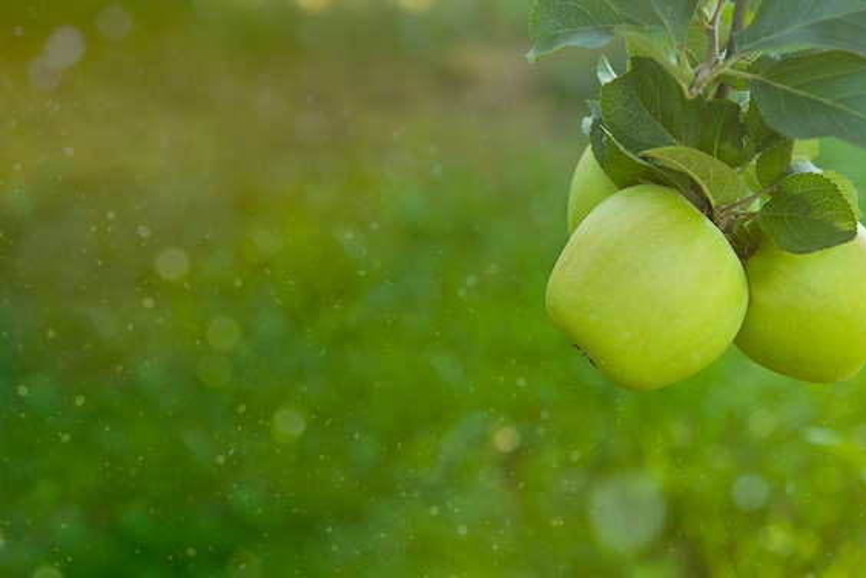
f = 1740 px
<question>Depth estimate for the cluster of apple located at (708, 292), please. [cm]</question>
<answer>Approximately 63.5cm</answer>
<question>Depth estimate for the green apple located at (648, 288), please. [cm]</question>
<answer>Approximately 63.6cm</answer>
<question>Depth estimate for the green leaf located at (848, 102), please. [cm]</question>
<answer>Approximately 57.5cm</answer>
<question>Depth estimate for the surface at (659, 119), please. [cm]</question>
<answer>Approximately 62.6cm</answer>
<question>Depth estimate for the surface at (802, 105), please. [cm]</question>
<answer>Approximately 58.0cm</answer>
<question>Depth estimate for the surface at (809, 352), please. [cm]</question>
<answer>Approximately 68.1cm</answer>
